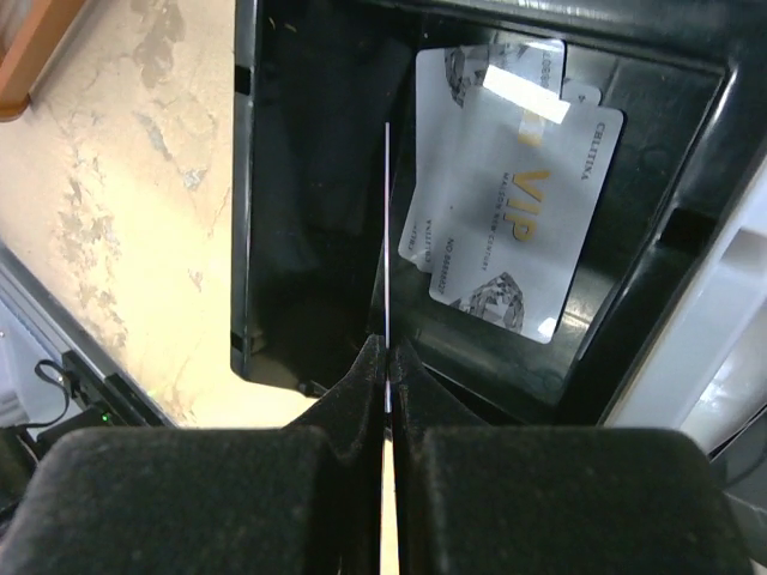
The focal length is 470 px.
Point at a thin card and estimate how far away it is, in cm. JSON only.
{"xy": [523, 197], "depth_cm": 16.8}
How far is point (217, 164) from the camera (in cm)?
26.8
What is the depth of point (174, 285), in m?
0.34
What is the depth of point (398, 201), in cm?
19.8
